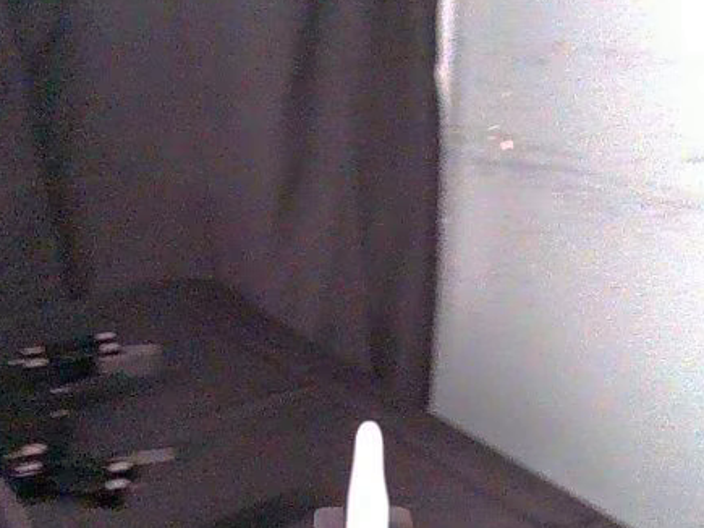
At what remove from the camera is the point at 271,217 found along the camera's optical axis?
86.7 cm

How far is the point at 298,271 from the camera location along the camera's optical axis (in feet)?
2.95

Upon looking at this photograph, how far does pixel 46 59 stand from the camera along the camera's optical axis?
0.69m

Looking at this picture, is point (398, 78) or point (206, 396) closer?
point (206, 396)

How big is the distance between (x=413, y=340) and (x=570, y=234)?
27.7cm

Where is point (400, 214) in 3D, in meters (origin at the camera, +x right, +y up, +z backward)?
(0.065, 0.066, -0.873)

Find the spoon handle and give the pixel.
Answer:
[366, 523]

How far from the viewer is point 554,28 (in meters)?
0.72

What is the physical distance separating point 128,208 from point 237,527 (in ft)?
1.64

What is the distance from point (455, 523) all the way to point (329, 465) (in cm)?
10.6

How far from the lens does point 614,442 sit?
30.26 inches

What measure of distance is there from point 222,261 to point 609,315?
19.50 inches

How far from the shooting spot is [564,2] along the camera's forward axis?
2.326 feet

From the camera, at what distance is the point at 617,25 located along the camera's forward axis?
67.1cm

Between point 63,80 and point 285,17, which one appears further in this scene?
point 285,17

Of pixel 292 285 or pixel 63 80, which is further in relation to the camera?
pixel 292 285

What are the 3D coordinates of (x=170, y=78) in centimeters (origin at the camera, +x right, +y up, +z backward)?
(-21.8, 22.3, -76.3)

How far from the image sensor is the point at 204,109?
791 millimetres
